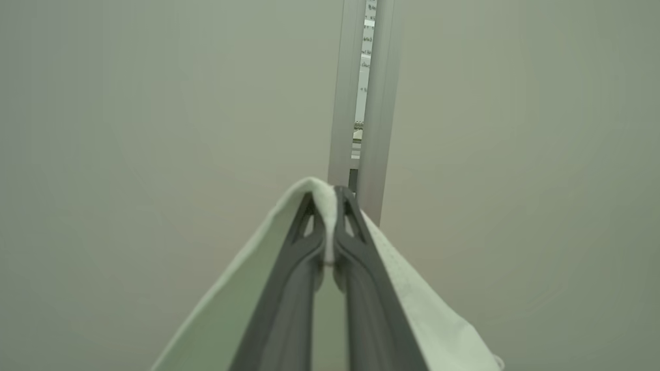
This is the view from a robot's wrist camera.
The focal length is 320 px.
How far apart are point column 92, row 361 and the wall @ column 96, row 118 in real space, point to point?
11.7 in
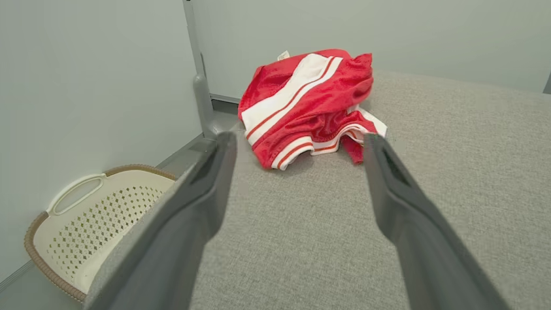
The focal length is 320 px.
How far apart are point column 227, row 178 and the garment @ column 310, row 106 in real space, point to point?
9.9 in
